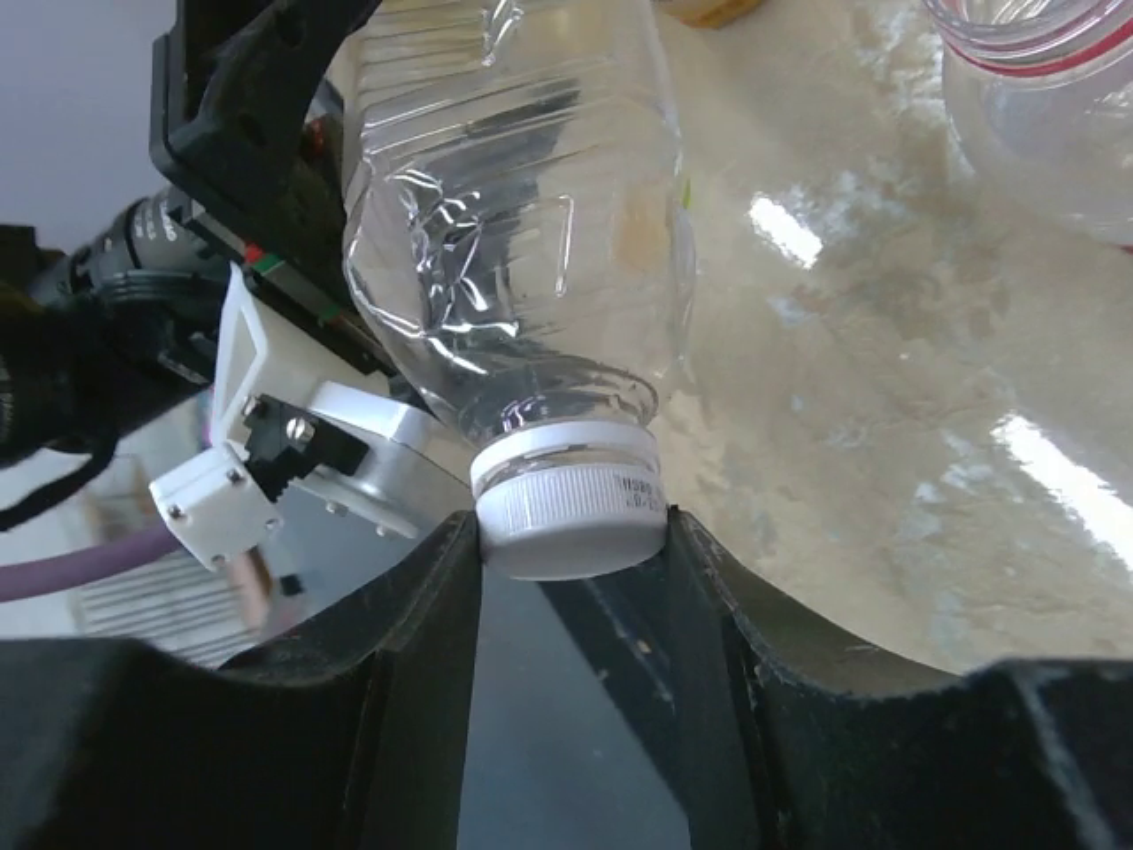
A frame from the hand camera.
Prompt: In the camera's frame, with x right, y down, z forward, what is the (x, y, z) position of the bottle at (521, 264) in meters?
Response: [-0.012, -0.033, 0.135]

